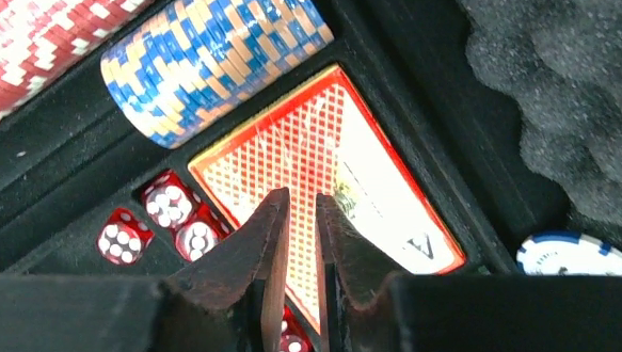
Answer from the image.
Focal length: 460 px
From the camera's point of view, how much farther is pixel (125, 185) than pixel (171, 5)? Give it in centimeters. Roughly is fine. about 3 cm
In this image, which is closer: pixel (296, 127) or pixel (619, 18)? pixel (619, 18)
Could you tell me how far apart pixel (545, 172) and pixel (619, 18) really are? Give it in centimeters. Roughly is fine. about 6 cm
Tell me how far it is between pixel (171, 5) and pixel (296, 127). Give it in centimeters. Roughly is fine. about 6 cm
